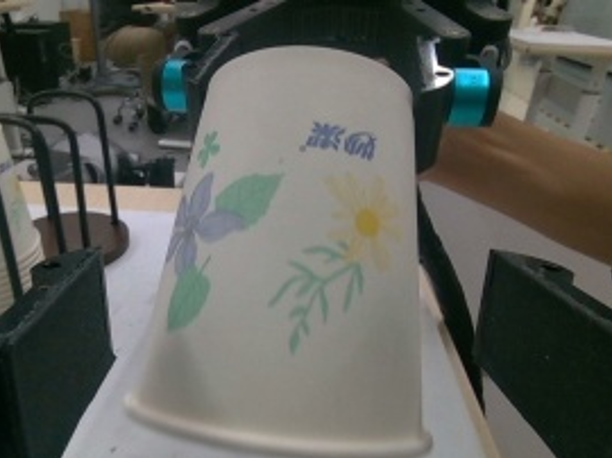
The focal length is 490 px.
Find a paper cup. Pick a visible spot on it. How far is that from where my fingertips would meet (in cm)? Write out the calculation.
Where the fingertips would meet: at (291, 304), depth ≈ 11.4 cm
Paper cup: at (279, 375), depth ≈ 9.8 cm
Ahead = object depth - fingertip depth = 9.8 - 11.4 = -1.6 cm
Right of the fingertips ≈ -0.4 cm
Down from the fingertips ≈ 1.3 cm
Total distance = √(ahead² + right² + down²) = √((-1.6)² + (-0.4)² + 1.3²) = 2.1 cm
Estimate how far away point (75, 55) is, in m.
3.24
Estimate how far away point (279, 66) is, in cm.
11.9
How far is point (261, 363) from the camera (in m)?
0.10
